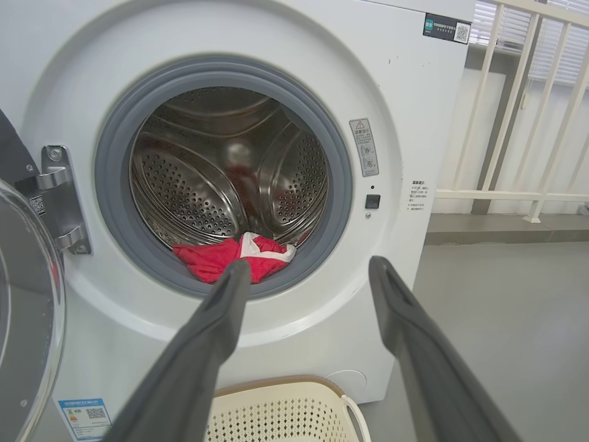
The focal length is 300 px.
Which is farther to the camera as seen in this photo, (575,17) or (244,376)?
(575,17)

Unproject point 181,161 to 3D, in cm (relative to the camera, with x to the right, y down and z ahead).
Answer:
(-26.1, -13.7, 73.1)

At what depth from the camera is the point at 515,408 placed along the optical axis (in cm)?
60.0

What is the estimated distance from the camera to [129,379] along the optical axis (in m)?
0.470

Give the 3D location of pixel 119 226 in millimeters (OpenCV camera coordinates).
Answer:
(-222, 8, 399)

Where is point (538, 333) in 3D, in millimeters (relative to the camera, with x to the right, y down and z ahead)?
(748, 343, 828)

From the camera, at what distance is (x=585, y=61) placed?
1.273 meters

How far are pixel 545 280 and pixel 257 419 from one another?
124.1 cm

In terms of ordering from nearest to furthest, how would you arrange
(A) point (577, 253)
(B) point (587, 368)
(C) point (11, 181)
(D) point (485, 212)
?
(C) point (11, 181), (B) point (587, 368), (A) point (577, 253), (D) point (485, 212)

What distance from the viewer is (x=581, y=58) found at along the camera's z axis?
130.8 centimetres

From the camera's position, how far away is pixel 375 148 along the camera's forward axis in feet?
1.350

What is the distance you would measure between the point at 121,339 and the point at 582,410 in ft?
3.134

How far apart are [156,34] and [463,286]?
1.164 meters

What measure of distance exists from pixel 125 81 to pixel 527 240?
1794 mm

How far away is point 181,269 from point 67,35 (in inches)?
11.89

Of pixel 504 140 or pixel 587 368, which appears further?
pixel 504 140

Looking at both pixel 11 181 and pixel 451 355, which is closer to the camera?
pixel 451 355

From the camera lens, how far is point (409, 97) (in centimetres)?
37.6

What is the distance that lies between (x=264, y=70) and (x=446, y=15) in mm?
229

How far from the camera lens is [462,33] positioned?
35.8 centimetres

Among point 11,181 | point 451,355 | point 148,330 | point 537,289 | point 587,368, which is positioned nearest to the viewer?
point 451,355

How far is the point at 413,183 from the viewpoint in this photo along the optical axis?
0.420 m

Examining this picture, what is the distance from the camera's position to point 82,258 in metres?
0.408
